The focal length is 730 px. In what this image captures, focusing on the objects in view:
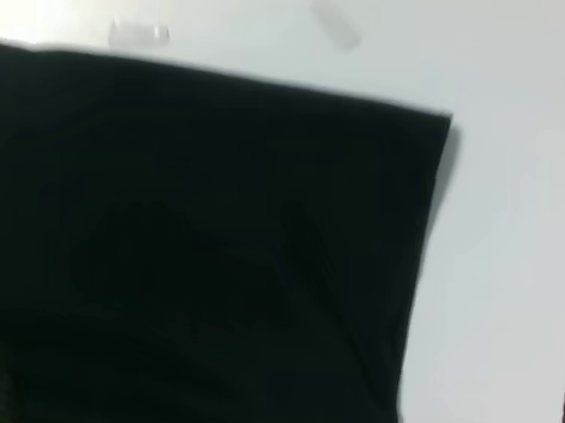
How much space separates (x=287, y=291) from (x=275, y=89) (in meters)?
0.10

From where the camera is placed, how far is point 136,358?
0.35 meters

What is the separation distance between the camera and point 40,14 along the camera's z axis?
15.11 inches

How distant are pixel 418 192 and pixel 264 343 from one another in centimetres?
11.1

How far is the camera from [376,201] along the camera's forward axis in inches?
14.97

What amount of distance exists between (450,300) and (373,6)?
0.16 metres

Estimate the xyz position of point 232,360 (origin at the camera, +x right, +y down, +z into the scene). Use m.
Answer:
(-0.025, 0.073, 0.362)

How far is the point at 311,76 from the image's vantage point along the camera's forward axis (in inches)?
15.28

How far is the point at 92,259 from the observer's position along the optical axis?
0.35 meters

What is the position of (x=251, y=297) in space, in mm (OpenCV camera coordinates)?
(-16, 43, 367)

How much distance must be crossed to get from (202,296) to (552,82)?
0.22 m

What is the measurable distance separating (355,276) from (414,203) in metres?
0.05

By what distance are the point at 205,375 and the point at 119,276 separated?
0.06 meters

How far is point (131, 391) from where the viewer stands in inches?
13.88

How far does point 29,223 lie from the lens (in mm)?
354

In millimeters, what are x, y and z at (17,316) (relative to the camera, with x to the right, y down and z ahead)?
(-127, 50, 351)

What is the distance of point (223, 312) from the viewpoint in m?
0.36

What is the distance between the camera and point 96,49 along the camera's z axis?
1.254 feet
